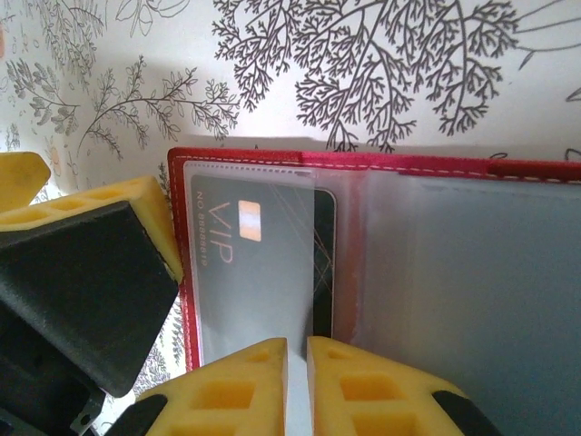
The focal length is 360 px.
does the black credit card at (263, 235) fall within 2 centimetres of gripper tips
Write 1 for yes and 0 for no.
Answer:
0
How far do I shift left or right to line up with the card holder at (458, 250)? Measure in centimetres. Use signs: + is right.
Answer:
+3.1
